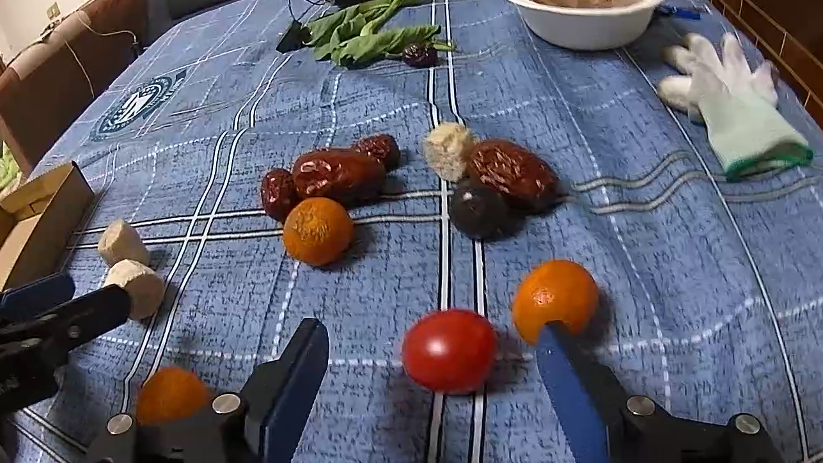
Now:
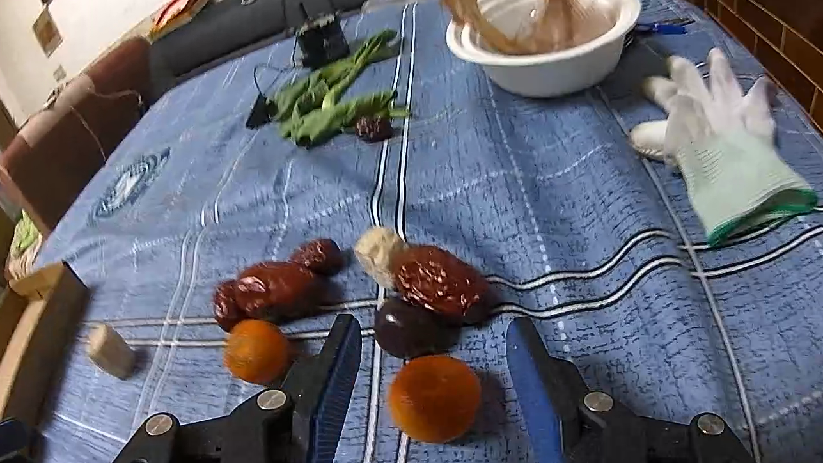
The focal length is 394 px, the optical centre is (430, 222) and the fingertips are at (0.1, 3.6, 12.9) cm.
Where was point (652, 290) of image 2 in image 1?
[690, 194]
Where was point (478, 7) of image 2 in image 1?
out of view
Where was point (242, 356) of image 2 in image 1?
[307, 229]
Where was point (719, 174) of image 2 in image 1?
[733, 124]
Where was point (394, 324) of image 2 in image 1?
[473, 201]
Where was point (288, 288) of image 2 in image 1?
[352, 172]
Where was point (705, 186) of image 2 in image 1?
[722, 131]
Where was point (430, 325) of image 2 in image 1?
[501, 208]
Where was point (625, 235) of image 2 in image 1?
[662, 154]
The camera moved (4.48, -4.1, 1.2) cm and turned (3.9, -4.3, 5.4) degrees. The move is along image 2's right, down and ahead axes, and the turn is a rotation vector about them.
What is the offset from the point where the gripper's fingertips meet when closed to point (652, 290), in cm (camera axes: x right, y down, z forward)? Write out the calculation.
Match in image 1: (690, 194)
Lens distortion: too large to triangulate
Depth ≈ 13.5 cm
Right of the camera ≈ 8.7 cm
Down from the camera ≈ 2.7 cm
Offset = (right, down, depth) - fingertips = (8.7, 2.7, 13.5) - (0.1, 3.6, 12.9) = (8.6, -0.9, 0.6) cm
If I closed now, would that point be between the fingertips? no
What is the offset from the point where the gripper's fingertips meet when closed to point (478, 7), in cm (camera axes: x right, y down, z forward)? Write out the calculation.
Match in image 1: out of view, so can't triangulate
Depth ≈ 25.2 cm
Right of the camera ≈ 3.4 cm
Down from the camera ≈ -15.5 cm
Offset = (right, down, depth) - fingertips = (3.4, -15.5, 25.2) - (0.1, 3.6, 12.9) = (3.3, -19.1, 12.3) cm
If I closed now, would that point be between the fingertips? no
